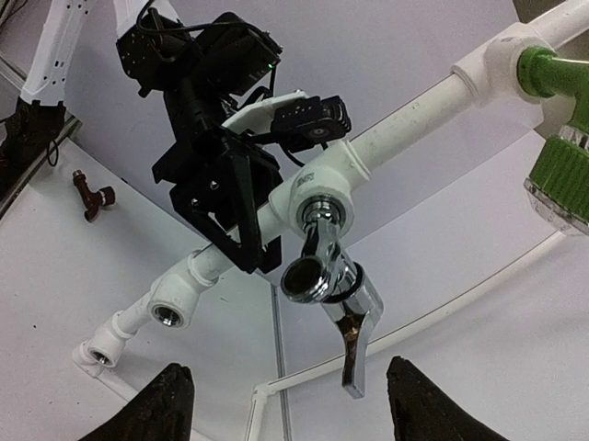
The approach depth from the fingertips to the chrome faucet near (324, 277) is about 3.4 centimetres.
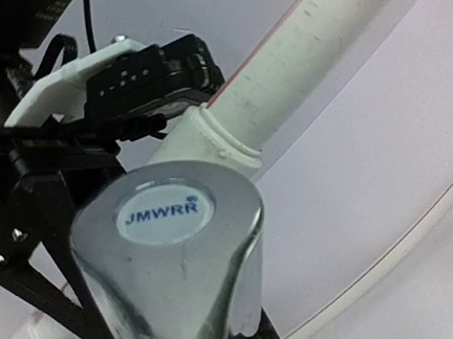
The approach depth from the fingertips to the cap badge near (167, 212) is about 0.6 centimetres.
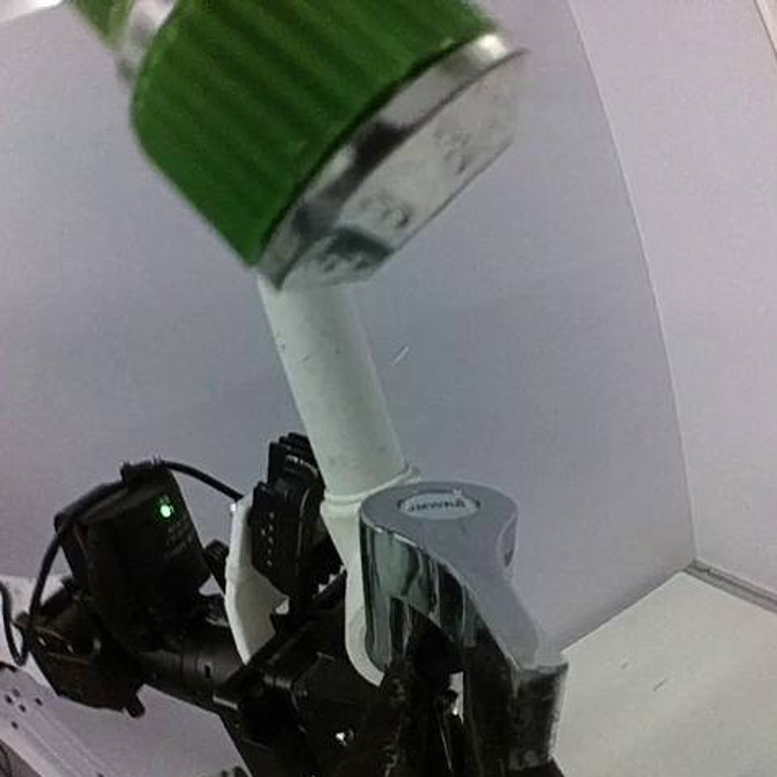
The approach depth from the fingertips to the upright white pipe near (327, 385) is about 7.1 centimetres.
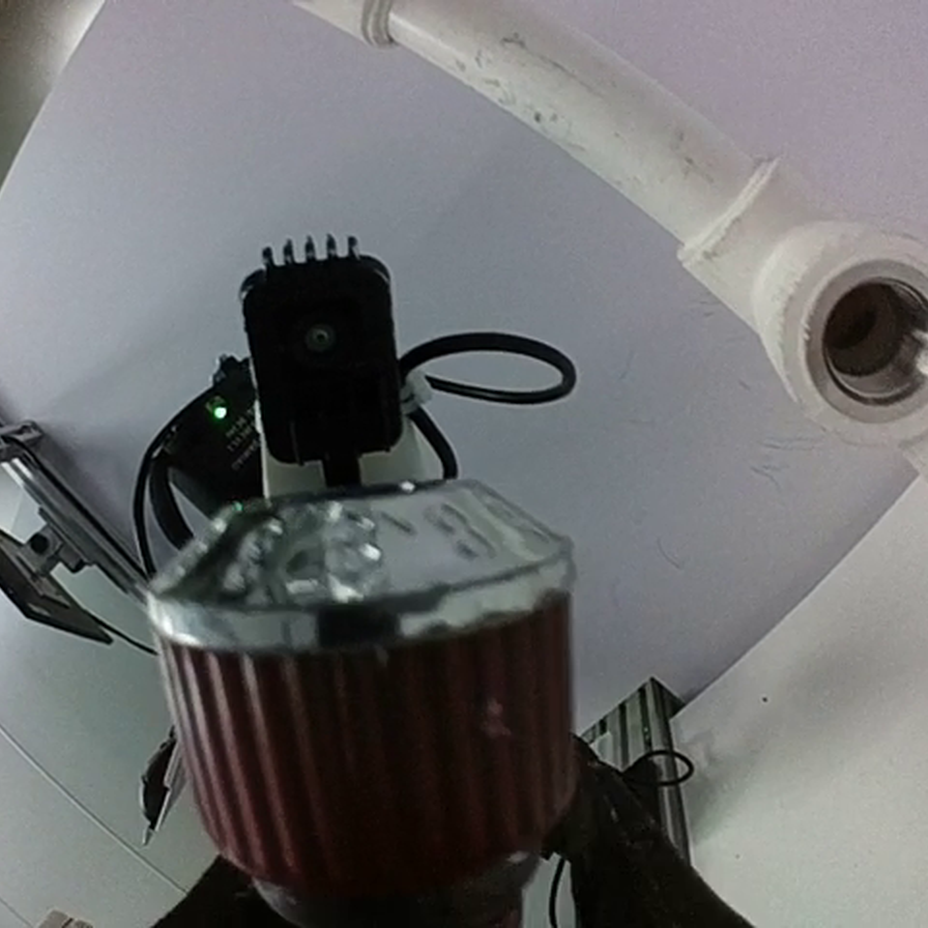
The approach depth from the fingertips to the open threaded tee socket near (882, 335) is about 4.0 centimetres.
